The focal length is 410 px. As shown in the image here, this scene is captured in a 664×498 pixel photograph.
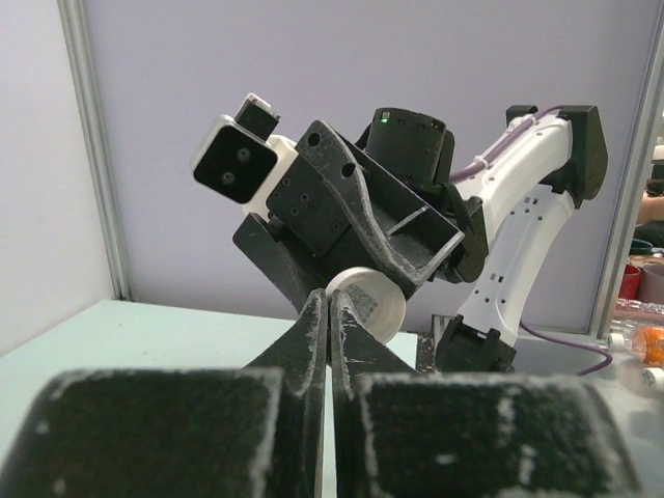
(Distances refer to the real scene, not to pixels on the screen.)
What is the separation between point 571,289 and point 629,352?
135mm

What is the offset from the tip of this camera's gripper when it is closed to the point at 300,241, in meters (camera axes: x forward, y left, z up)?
(0.093, 0.019, 0.024)

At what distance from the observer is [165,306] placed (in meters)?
0.877

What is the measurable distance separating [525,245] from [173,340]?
614 mm

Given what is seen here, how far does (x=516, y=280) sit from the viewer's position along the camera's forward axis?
0.470m

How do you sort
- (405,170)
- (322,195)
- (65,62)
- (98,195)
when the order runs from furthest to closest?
(98,195), (65,62), (405,170), (322,195)

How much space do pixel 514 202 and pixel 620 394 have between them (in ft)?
1.350

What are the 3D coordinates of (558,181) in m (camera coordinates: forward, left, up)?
(0.471, -0.261, 0.083)

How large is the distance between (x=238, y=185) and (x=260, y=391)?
23.5 cm

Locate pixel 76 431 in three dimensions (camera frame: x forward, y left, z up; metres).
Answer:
(0.032, 0.021, -0.014)

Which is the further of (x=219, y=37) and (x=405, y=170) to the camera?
(x=219, y=37)

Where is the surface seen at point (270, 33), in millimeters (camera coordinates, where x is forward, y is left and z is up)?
(719, 117, 390)

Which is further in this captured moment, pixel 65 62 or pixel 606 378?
pixel 65 62

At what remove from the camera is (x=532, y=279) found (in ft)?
1.580

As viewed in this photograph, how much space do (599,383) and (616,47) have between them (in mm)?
520

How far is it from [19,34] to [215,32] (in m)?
0.323

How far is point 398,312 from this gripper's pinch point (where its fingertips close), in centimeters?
2.8

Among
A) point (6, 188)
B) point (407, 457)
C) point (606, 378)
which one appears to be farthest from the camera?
point (6, 188)

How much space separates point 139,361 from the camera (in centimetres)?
68.1

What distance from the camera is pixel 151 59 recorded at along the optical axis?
0.783m

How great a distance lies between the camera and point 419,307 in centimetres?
83.1

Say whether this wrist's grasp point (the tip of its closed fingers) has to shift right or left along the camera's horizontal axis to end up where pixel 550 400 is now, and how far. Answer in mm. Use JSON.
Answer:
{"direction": "right", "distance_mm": 20}

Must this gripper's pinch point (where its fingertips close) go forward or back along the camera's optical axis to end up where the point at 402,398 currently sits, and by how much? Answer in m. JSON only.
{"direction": "back", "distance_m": 0.116}

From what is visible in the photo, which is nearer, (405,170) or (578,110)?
(405,170)

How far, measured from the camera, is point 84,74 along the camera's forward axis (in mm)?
801

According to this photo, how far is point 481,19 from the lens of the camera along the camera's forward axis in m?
0.642

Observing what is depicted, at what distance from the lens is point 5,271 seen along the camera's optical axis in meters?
0.692
